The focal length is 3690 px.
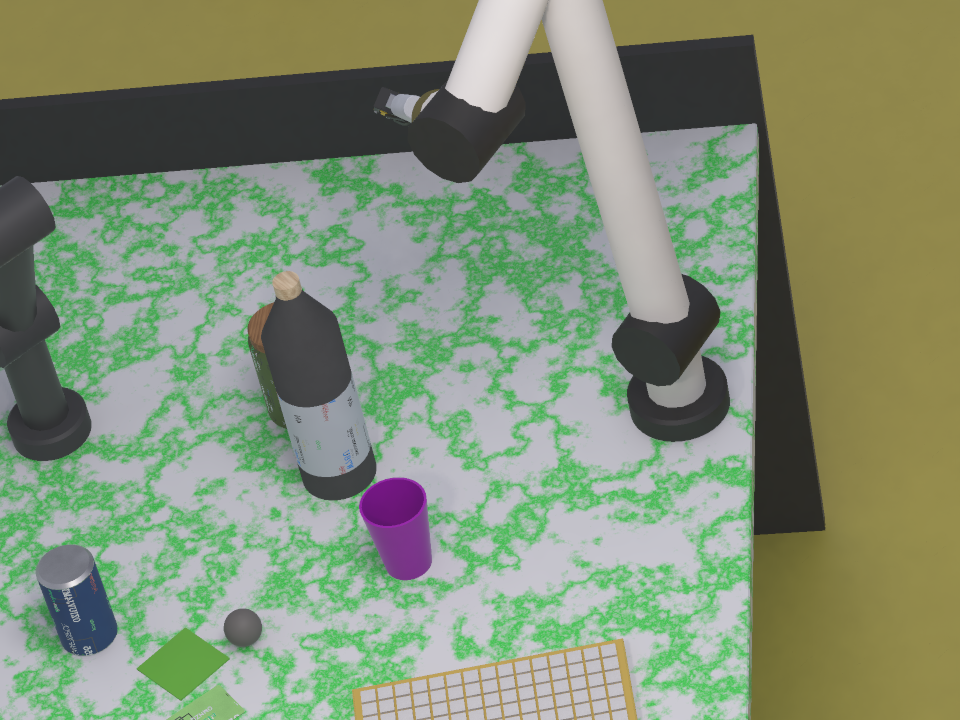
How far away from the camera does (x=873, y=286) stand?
5.435m

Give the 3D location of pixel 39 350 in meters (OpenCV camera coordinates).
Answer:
(-0.511, -0.011, 4.283)

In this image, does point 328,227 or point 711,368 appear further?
point 328,227

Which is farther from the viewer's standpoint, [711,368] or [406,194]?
[406,194]

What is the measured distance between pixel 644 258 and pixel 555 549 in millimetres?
347

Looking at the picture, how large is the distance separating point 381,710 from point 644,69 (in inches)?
38.07

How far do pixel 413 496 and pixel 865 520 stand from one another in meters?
1.165

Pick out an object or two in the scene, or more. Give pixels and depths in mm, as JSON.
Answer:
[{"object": "tile", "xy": [183, 664], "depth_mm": 4104}, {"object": "cup", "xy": [399, 526], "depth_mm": 4062}]

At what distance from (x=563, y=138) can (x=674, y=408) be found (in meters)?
0.543

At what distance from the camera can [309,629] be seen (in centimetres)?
411.3

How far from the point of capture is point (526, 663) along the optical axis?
400.2 cm

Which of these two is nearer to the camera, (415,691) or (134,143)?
(415,691)

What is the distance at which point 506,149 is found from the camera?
15.188 ft

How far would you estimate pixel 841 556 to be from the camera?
5.073 meters

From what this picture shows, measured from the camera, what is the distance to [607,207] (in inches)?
158.20

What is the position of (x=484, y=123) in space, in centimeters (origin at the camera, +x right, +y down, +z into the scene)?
(0.5, -24.6, 383.7)

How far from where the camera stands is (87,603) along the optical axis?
408.2cm

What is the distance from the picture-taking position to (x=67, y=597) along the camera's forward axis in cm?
406.5
